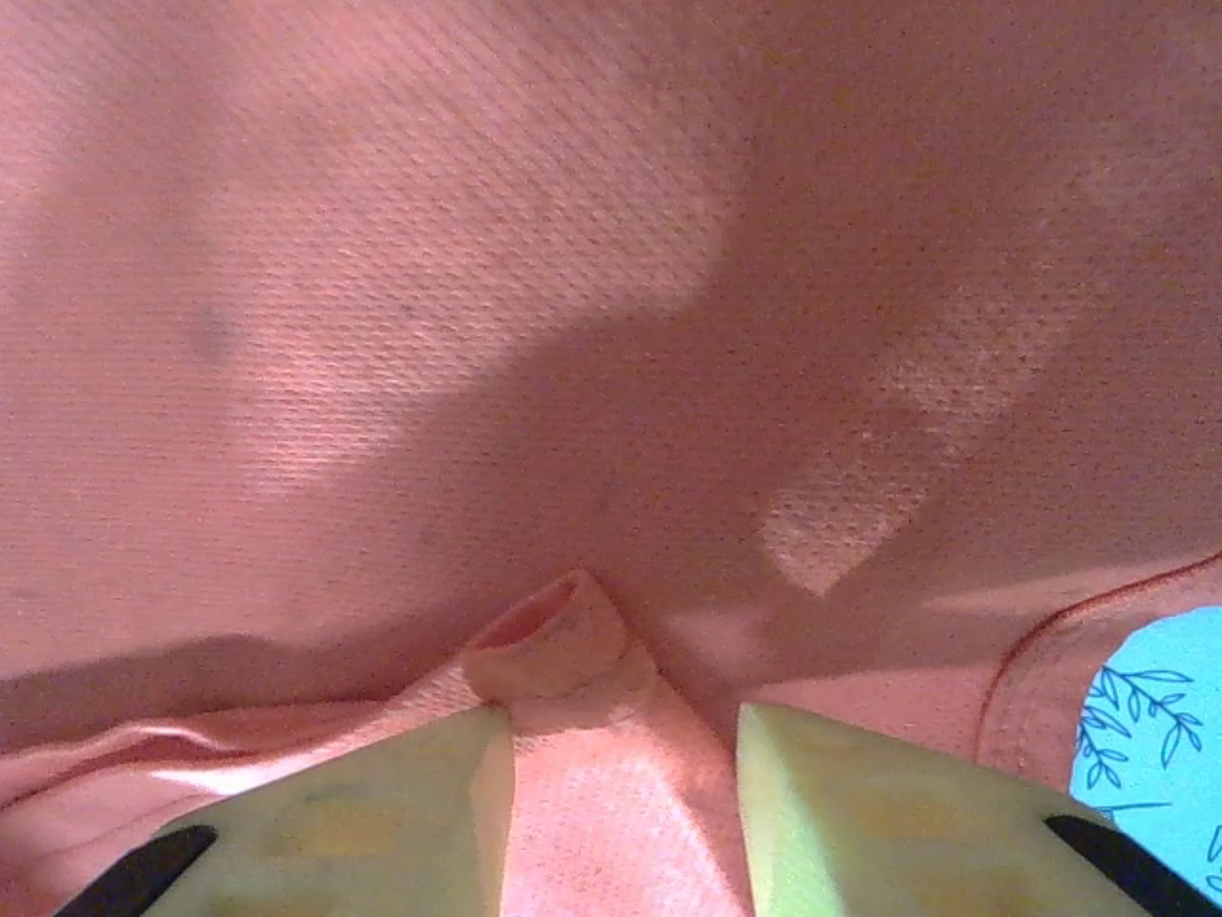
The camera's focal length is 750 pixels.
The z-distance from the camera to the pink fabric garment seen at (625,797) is 4.3 inches.
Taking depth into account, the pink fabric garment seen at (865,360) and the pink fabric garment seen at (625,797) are 2.8 inches apart.
